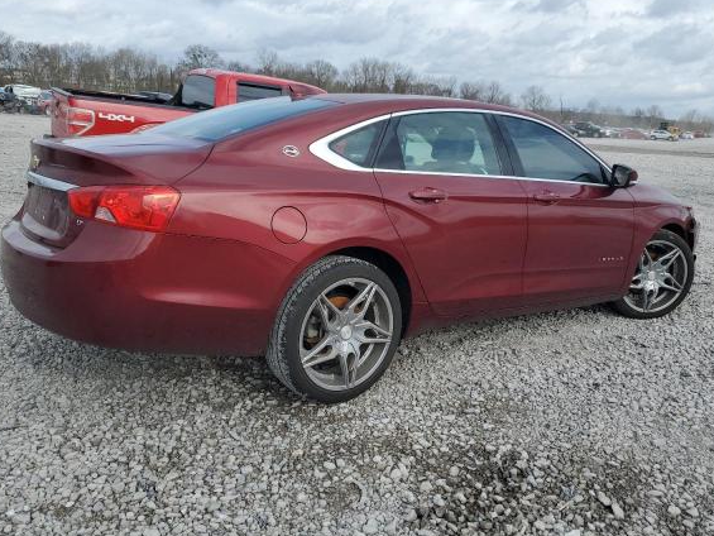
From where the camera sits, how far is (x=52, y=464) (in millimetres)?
2512

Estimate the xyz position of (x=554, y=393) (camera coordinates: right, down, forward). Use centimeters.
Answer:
(109, 69, 337)

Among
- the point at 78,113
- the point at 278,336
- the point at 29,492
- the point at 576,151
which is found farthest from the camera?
the point at 78,113

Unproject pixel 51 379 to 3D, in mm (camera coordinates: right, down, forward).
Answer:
(-1570, 574, 3180)

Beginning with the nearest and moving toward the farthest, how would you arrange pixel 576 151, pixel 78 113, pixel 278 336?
pixel 278 336 < pixel 576 151 < pixel 78 113

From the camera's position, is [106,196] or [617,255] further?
[617,255]

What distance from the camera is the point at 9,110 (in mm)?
37355

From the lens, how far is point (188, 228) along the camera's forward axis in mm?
2547

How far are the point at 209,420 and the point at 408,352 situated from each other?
138 cm

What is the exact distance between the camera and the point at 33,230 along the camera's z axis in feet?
9.38

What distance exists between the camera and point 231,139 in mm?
2900

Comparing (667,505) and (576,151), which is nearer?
(667,505)

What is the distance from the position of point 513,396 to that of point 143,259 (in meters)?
2.03

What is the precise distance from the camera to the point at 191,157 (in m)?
2.71

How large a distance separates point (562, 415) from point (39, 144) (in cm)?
296

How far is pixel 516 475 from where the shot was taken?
261 centimetres

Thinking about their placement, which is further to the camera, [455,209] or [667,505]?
[455,209]

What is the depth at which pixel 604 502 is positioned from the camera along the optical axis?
246 centimetres

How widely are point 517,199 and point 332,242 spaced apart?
133 cm

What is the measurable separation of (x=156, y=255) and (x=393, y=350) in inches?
52.7

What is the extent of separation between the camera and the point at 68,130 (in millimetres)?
7257

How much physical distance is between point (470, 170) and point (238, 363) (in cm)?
173

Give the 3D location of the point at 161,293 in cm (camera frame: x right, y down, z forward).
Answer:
(-81, 11, 256)
